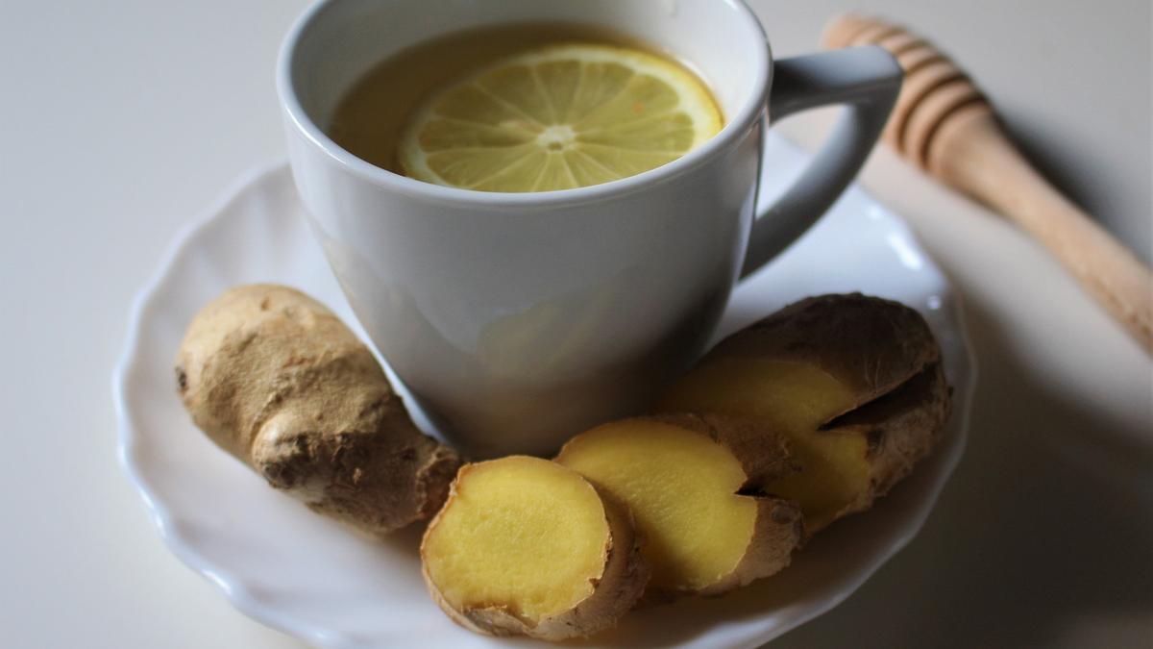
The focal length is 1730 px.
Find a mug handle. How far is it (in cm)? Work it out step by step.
Location: (842, 148)
Opposite edges: (745, 275), (867, 46)
Size in pixels = sqrt((867 - 745)^2 + (275 - 46)^2) = 259 px
Actual size ≈ 4.4 cm
Depth = focal length * actual size / size in pixels = 1730 * 4.4 / 259 = 29.4 cm
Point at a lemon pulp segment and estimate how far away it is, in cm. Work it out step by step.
Location: (558, 120)
Opposite edges: (402, 143), (710, 99)
Size in pixels = sqrt((710 - 402)^2 + (143 - 99)^2) = 311 px
Actual size ≈ 5.2 cm
Depth = focal length * actual size / size in pixels = 1730 * 5.2 / 311 = 28.9 cm
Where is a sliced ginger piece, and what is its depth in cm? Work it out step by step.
Location: (831, 395)
Opposite edges: (686, 374), (944, 418)
Size in pixels = sqrt((944 - 686)^2 + (418 - 374)^2) = 262 px
Actual size ≈ 4.1 cm
Depth = focal length * actual size / size in pixels = 1730 * 4.1 / 262 = 27.1 cm
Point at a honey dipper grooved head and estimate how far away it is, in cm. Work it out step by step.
Location: (919, 87)
Opposite edges: (852, 14), (945, 122)
Size in pixels = sqrt((945 - 852)^2 + (122 - 14)^2) = 143 px
Actual size ≈ 3.0 cm
Depth = focal length * actual size / size in pixels = 1730 * 3.0 / 143 = 36.3 cm
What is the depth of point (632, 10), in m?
0.305
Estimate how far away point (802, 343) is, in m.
0.275
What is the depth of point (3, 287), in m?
0.345
